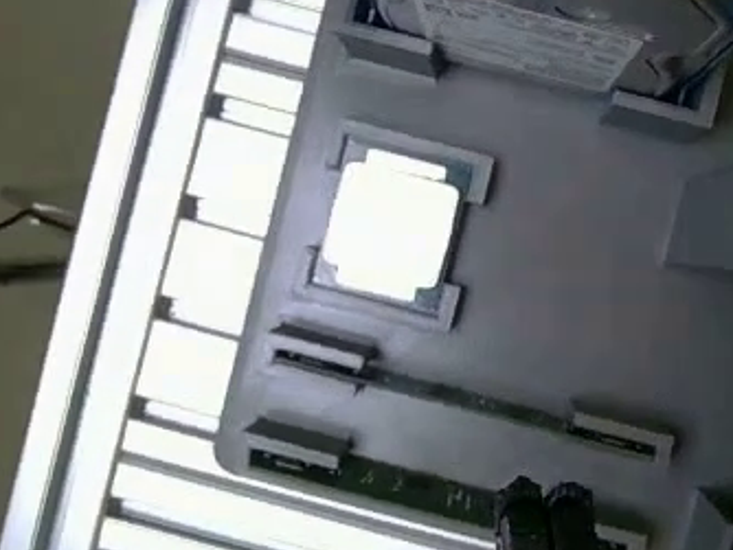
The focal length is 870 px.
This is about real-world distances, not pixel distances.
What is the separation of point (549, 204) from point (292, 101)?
103 millimetres

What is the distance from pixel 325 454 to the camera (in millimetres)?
301

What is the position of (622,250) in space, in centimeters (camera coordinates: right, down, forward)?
(9.3, -0.9, 30.6)

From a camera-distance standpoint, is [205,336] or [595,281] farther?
[205,336]

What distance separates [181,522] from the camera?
34.2 centimetres

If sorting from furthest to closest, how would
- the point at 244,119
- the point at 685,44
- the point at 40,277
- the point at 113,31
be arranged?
the point at 113,31 → the point at 40,277 → the point at 244,119 → the point at 685,44

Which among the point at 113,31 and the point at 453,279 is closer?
the point at 453,279

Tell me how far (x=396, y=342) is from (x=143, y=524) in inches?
4.80

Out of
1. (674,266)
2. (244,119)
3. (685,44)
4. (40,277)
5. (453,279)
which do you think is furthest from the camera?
(40,277)

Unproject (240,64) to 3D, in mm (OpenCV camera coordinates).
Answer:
(-47, -79, 333)

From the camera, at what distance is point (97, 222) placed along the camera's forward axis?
0.341 m

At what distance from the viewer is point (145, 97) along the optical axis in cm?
33.6

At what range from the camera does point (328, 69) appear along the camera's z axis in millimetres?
321

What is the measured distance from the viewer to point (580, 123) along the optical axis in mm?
307

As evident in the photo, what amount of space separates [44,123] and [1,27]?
0.471ft

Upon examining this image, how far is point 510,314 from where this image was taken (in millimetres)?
313

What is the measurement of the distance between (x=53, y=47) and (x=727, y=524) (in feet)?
3.762

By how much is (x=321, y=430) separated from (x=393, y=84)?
13.0cm

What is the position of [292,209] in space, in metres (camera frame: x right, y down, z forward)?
(-0.026, -0.024, 0.323)

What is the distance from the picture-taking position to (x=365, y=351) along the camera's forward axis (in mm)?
305

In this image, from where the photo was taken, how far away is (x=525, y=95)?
0.310m

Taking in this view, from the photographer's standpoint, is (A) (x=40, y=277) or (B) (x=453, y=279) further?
(A) (x=40, y=277)

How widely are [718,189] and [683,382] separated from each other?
0.095m
